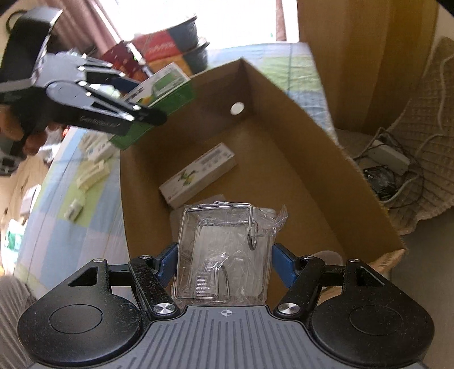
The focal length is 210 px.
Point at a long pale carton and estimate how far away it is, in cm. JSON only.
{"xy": [199, 174], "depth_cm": 32.3}
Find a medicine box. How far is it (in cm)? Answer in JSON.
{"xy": [167, 94], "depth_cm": 20.8}
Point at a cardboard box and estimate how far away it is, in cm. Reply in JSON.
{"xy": [312, 136], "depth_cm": 21.1}
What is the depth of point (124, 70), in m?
0.487
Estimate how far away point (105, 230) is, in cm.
35.2
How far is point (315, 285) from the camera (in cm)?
7.0
